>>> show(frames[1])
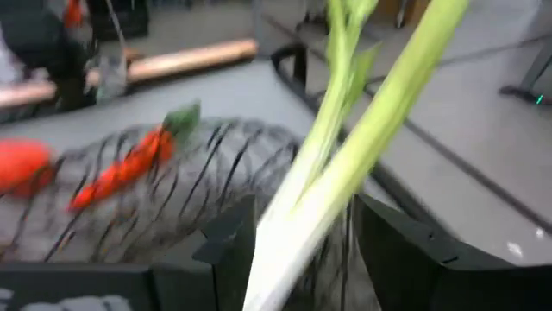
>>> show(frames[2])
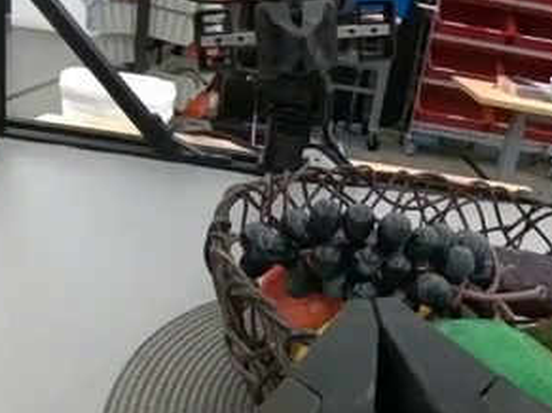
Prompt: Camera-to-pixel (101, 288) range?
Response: Depth: 46 cm.

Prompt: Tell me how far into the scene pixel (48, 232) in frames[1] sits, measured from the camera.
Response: Approximately 31 cm.

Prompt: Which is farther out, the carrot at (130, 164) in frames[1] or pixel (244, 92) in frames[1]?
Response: pixel (244, 92) in frames[1]

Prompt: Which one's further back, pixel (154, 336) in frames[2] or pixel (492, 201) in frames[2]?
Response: Pixel (492, 201) in frames[2] is the farther one.

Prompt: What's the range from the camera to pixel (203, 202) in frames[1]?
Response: 32 cm from the camera.

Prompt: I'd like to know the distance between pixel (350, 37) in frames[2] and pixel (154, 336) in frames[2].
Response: ~32 cm

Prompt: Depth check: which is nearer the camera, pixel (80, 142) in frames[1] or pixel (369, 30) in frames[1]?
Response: Pixel (80, 142) in frames[1], by the look of it.

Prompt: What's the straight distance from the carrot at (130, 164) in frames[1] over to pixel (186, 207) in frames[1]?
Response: 10 cm

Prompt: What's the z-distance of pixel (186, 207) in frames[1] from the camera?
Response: I'd say 31 cm.

